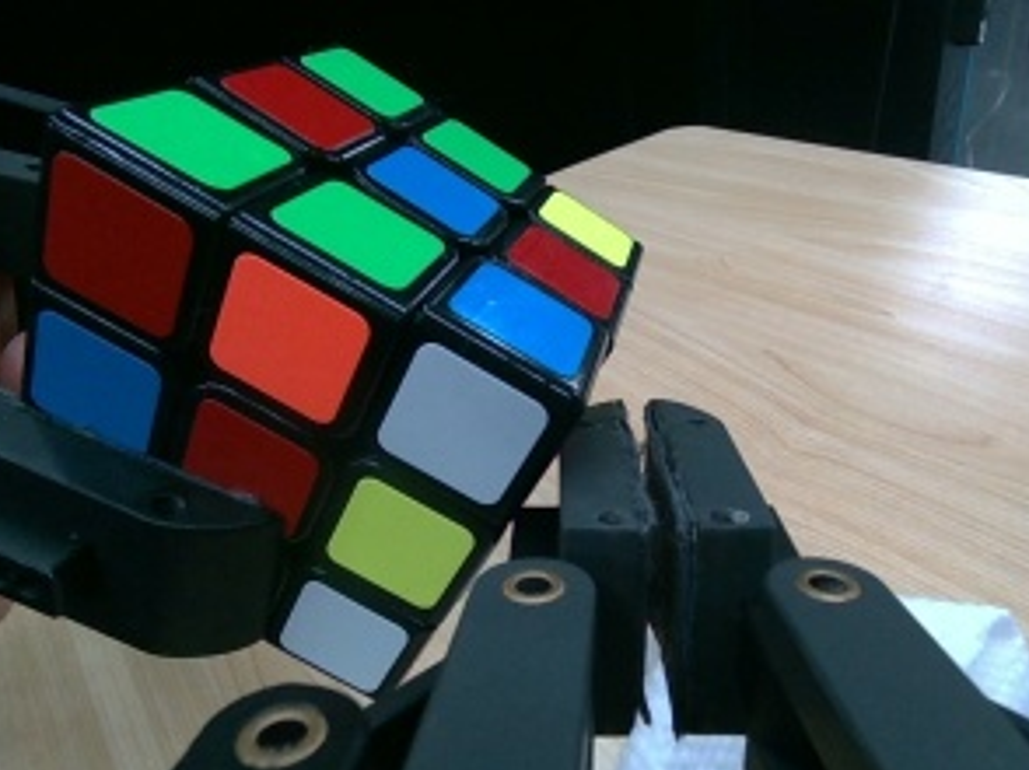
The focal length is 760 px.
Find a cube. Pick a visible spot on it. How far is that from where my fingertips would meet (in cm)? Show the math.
Where the fingertips would meet: at (632, 464), depth ~ 11.2 cm
Cube: at (306, 330), depth ~ 8.9 cm
Forward = object depth - fingertip depth = 8.9 - 11.2 = -2.3 cm
Right of the fingertips ~ -4.0 cm
Down from the fingertips ~ -1.7 cm
Distance = sqrt(forward**2 + right**2 + down**2) = sqrt((-2.3)**2 + (-4.0)**2 + (-1.7)**2) = 4.9 cm
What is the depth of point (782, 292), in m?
0.37
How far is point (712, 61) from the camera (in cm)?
140.1
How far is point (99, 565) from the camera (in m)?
0.08
